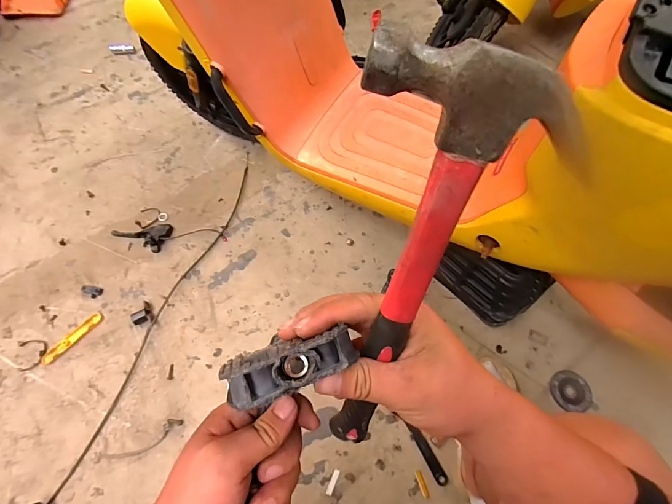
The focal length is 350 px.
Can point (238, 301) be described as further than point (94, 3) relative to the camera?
No

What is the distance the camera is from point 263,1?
55.1cm

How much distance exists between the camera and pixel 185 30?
0.530m

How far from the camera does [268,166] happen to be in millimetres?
1065

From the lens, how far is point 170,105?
1.165 meters

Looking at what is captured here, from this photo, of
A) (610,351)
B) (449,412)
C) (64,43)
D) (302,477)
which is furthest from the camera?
(64,43)

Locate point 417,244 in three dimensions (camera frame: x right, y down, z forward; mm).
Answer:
(40, -3, 175)

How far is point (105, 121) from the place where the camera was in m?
1.131

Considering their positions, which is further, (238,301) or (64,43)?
(64,43)

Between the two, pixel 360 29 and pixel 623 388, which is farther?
pixel 360 29

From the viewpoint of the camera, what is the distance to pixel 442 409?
21.1 centimetres

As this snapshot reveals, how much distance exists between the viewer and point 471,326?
34.27 inches

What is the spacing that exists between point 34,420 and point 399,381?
37.57 inches

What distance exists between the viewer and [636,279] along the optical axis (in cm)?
54.2

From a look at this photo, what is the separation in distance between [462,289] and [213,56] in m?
0.695

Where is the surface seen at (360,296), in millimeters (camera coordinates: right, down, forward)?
(16, 28, 223)

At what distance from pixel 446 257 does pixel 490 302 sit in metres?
0.135

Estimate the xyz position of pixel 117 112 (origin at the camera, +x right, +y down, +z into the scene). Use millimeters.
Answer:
(-713, -457, 1149)

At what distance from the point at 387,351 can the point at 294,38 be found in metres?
0.597

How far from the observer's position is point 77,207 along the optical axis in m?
0.999

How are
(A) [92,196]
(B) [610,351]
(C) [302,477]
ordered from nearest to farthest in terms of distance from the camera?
(C) [302,477]
(B) [610,351]
(A) [92,196]

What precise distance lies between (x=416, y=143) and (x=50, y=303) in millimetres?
963

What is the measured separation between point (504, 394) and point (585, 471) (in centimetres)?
6.4
